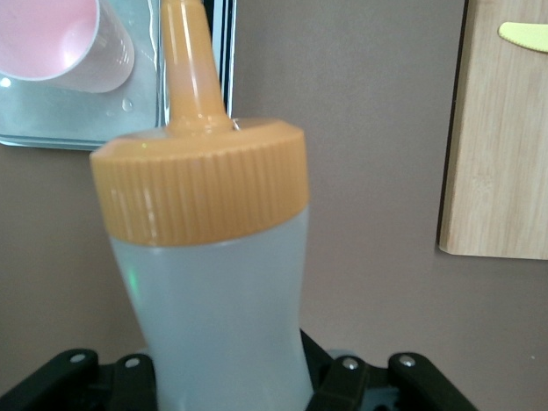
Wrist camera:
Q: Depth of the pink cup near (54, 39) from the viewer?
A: 23.7 cm
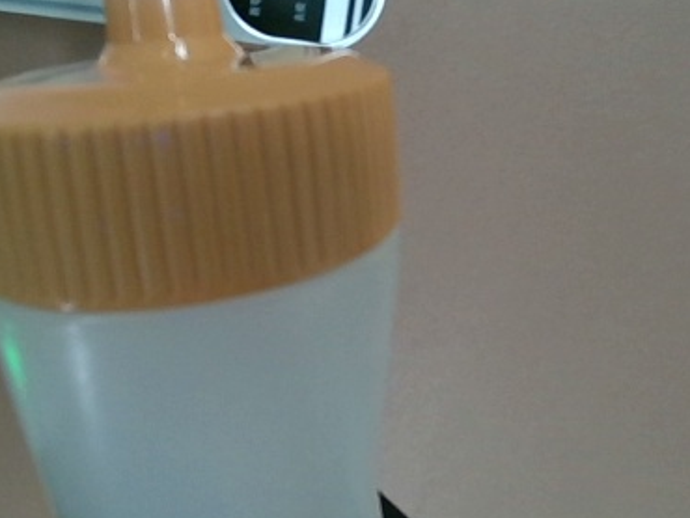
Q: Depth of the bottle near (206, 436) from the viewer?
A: 8.7 cm
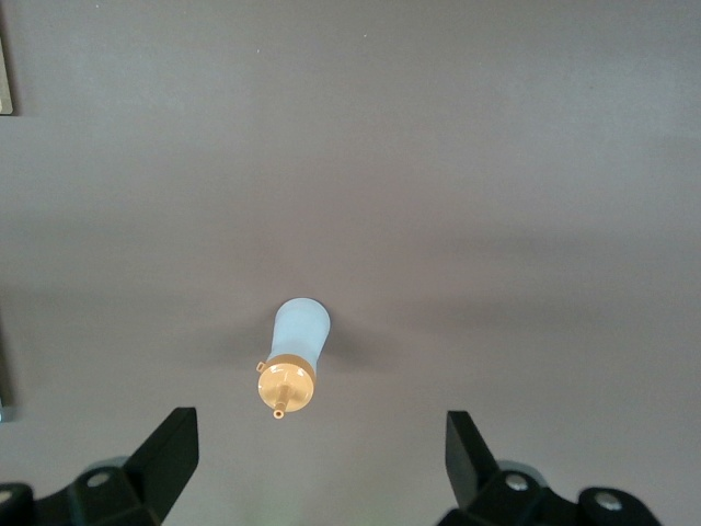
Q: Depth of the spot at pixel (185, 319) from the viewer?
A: 54.9 cm
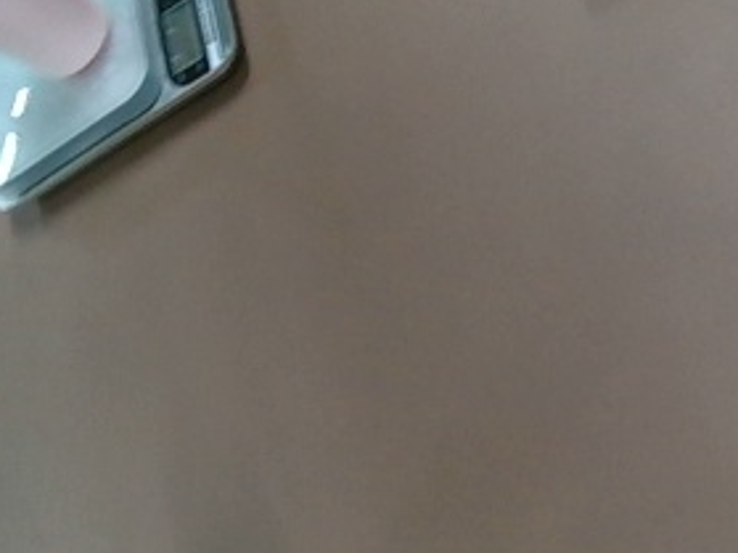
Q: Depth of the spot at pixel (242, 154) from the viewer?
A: 62.4 cm
